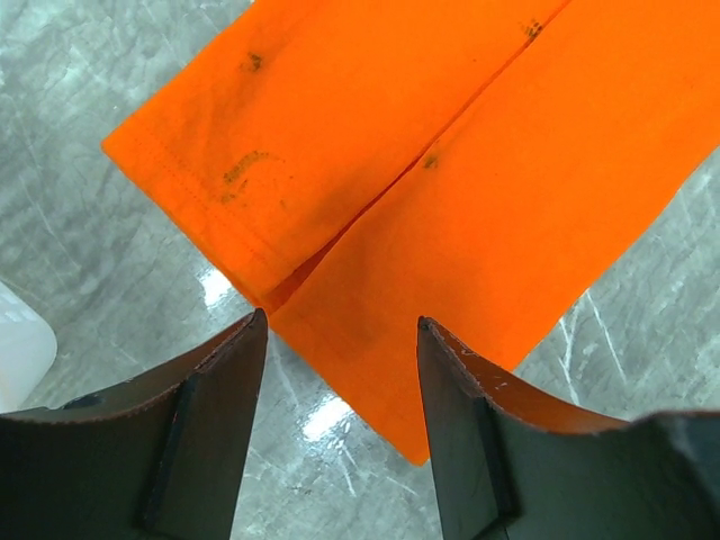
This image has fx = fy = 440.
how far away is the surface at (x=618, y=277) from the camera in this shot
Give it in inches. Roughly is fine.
9 in

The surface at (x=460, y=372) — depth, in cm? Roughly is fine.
9 cm

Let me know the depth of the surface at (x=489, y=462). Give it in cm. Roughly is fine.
7 cm

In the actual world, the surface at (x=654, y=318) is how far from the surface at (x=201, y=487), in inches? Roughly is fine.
10 in

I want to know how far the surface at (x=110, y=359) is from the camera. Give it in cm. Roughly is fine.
21 cm

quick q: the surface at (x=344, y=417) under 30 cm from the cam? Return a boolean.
True

